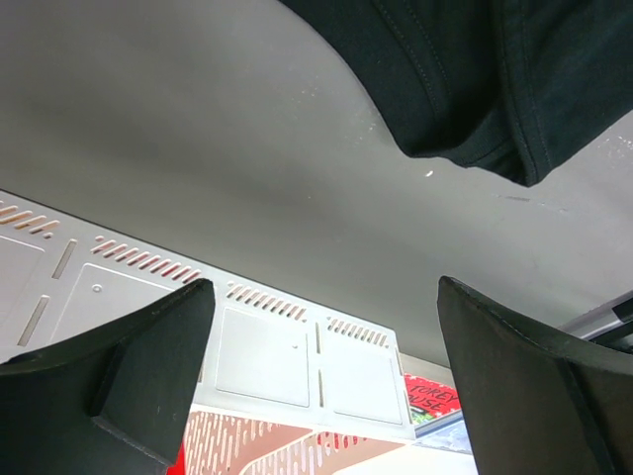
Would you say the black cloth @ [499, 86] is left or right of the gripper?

right

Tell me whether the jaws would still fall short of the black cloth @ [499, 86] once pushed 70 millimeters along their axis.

No.

